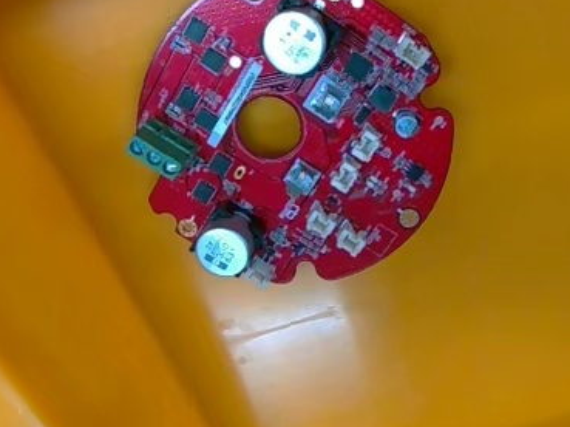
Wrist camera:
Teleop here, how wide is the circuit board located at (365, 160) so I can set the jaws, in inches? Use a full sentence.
Side to side, the width of the circuit board located at (365, 160) is about 3.7 in.
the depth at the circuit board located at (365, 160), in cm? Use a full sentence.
Relative to the camera, the circuit board located at (365, 160) sits at a depth of 17.3 cm.
